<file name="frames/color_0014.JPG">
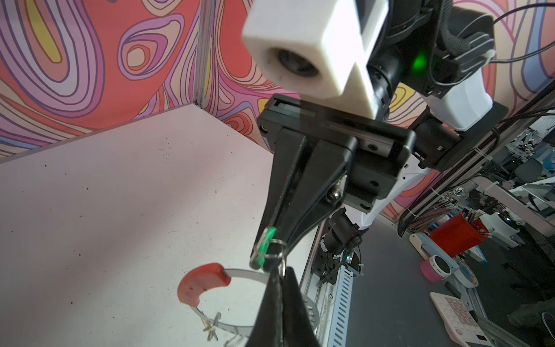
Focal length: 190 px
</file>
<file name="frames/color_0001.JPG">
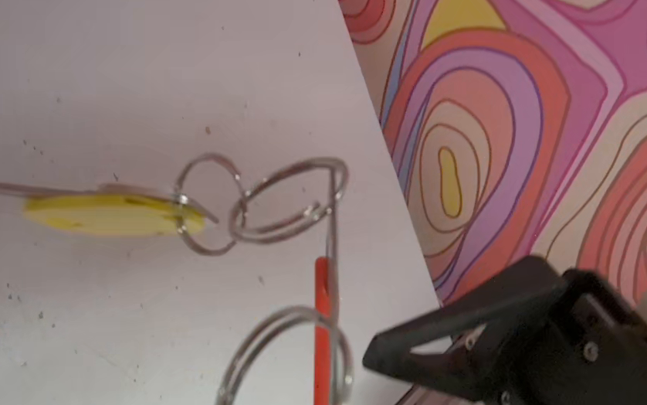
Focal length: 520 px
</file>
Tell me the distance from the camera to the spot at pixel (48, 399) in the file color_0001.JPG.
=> 12.2 in
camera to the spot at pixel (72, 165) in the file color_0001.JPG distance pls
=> 14.8 in
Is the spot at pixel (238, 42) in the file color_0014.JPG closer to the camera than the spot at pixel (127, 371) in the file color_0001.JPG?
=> Nope
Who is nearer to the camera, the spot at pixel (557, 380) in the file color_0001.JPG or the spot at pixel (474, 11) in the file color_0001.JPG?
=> The spot at pixel (557, 380) in the file color_0001.JPG
